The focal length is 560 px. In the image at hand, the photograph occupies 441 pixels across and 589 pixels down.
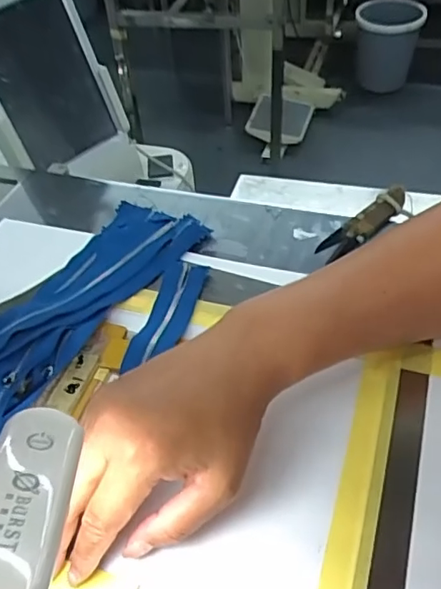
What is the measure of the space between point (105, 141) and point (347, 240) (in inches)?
15.63

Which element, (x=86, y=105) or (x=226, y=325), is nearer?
(x=226, y=325)

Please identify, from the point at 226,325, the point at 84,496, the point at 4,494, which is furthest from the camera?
the point at 226,325

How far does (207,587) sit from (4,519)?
0.534 ft

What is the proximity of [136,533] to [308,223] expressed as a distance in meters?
0.306

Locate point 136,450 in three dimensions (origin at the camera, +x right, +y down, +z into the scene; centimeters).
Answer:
(-3.8, 7.2, 24.9)

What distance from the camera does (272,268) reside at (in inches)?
17.67

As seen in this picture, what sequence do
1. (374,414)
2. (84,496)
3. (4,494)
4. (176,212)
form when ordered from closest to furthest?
(4,494) → (84,496) → (374,414) → (176,212)

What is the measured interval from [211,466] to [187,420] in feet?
0.087

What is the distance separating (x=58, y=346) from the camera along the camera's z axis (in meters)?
0.379

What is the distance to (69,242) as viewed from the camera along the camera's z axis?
492 millimetres

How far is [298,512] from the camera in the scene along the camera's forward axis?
0.310m

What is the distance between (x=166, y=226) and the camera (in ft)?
1.589

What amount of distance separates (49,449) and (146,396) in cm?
8.3

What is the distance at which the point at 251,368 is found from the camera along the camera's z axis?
0.288 m

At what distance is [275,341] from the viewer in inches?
11.75

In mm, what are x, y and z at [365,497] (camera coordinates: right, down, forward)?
(84, 117, 311)

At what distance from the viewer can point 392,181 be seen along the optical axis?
2.216 m

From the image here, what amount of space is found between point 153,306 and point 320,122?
6.287 ft

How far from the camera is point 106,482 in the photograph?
253 mm

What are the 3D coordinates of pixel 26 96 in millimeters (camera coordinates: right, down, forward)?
(-223, -225, 665)

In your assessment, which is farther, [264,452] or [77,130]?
[77,130]
